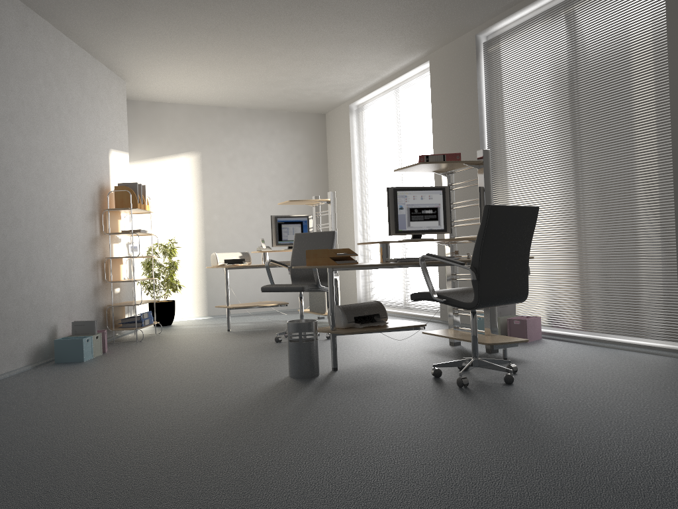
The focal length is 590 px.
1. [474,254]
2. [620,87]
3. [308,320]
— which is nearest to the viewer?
[474,254]

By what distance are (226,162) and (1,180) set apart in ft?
13.5

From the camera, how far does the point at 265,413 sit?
3.02 meters

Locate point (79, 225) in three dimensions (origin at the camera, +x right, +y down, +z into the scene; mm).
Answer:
(-2515, -286, 5697)

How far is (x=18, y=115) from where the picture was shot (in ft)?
15.5

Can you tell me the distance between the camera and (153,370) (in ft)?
14.4

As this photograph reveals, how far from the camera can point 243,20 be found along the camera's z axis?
213 inches

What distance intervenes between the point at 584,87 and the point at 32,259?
4.71 metres

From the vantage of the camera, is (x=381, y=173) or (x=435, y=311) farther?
(x=381, y=173)

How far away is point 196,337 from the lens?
6.17 meters

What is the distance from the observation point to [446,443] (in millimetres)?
2443

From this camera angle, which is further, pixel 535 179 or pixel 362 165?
pixel 362 165

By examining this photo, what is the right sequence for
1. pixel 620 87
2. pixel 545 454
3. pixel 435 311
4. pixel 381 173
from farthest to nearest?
pixel 381 173 > pixel 435 311 > pixel 620 87 > pixel 545 454

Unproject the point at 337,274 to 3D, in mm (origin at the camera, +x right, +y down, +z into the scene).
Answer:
(-20, 242, 7031)

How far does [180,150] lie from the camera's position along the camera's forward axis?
8.11 m

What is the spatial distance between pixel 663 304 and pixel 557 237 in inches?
42.9

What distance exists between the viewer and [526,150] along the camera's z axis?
536 cm

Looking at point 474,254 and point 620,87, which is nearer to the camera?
point 474,254

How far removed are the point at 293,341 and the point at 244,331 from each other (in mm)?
2649

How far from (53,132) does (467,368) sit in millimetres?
4152

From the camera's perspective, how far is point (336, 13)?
17.5ft

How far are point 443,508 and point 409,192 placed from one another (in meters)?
3.01

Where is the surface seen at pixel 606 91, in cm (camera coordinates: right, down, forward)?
(208, -126, 456)
